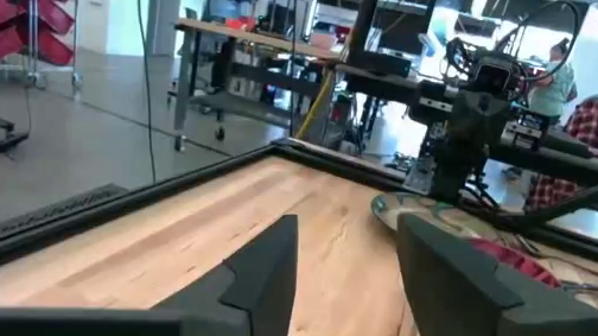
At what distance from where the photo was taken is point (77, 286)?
355 mm

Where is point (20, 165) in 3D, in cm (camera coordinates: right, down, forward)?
(-168.5, -1.5, 237.6)

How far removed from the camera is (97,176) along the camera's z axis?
2.452m

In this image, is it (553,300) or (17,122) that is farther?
(17,122)

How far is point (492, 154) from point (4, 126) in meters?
3.010

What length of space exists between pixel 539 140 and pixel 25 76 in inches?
190.53

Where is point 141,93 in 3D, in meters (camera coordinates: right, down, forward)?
(-1.854, -0.885, 4.603)

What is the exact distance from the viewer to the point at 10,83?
3.929 meters

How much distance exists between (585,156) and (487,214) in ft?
0.844

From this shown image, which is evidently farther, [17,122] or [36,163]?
[17,122]

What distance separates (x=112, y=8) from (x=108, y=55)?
602 mm

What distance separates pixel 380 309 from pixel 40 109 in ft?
12.679

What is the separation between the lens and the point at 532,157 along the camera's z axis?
0.743 metres

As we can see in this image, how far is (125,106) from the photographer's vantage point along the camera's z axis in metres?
3.933

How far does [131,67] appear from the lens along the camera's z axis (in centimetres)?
538.5

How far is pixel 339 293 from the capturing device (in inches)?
16.55

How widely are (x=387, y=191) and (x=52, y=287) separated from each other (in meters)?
0.586

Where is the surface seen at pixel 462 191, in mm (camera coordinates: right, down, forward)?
(327, 47, 756)

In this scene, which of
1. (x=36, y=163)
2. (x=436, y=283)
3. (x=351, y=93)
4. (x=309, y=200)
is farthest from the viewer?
(x=36, y=163)

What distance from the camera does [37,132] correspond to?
290.8cm

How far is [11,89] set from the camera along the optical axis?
12.379ft

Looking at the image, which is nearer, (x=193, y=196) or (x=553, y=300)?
(x=553, y=300)

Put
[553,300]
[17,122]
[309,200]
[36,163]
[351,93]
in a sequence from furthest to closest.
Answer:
[17,122], [36,163], [351,93], [309,200], [553,300]
